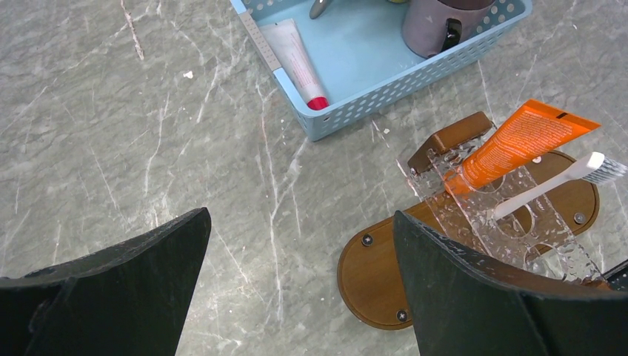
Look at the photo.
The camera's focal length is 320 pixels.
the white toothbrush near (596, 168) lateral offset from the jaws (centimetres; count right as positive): 15.1
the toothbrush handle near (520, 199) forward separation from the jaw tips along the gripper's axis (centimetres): 6.1
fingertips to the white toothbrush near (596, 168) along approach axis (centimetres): 2.8
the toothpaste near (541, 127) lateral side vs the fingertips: right
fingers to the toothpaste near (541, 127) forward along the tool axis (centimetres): 8.5
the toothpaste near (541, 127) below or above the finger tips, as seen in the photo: above
